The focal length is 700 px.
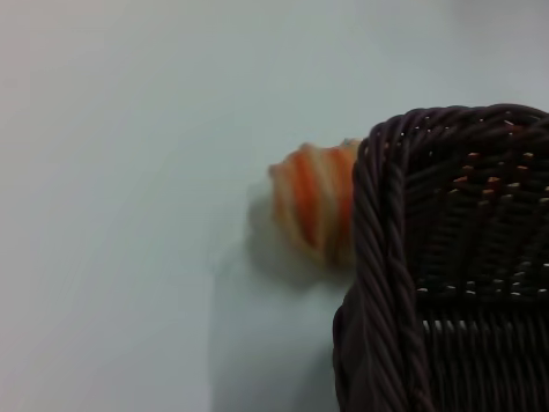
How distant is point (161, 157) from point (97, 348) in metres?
0.106

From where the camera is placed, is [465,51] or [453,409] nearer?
[453,409]

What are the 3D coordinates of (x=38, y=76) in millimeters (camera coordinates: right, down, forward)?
(-124, -68, 370)

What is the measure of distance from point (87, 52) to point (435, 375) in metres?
0.246

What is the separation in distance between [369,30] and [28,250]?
24.5 centimetres

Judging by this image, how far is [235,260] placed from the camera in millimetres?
337

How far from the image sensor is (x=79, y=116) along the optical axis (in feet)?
1.186

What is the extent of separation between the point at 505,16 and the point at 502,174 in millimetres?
216

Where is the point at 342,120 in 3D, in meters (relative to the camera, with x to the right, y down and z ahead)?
(0.038, -0.048, 0.398)

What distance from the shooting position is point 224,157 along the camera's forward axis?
0.367 meters

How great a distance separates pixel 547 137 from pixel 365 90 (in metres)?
0.141

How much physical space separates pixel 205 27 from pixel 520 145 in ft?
0.662

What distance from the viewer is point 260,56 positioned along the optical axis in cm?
40.9

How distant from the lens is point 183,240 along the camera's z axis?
33.6cm

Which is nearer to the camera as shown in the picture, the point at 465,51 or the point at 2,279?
the point at 2,279

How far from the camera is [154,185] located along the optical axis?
349 millimetres

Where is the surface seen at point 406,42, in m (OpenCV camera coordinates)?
(0.081, -0.101, 0.441)

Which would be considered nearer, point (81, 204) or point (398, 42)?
point (81, 204)

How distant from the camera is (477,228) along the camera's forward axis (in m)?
0.320

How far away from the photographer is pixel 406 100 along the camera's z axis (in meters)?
0.415

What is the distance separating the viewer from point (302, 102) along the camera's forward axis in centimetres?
39.8
